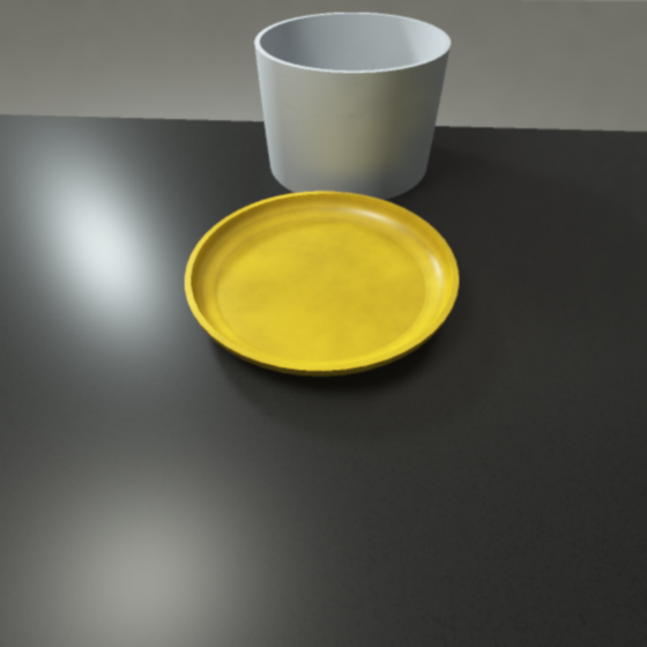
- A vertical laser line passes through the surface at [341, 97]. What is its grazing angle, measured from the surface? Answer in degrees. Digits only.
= 1
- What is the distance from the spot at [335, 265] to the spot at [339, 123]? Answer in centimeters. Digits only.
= 11.8
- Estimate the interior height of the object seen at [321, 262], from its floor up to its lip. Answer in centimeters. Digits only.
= 1.7
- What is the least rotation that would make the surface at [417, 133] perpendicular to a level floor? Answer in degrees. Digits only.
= 2
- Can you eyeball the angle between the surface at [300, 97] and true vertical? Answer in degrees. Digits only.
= 1
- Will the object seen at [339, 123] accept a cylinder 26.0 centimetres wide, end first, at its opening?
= No.
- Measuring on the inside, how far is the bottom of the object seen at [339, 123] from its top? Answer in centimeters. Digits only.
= 11.1
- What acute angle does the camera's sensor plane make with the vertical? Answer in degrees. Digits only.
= 47
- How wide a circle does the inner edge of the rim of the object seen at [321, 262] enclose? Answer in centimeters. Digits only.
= 18.8
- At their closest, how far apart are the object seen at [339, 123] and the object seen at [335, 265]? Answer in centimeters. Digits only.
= 1.7
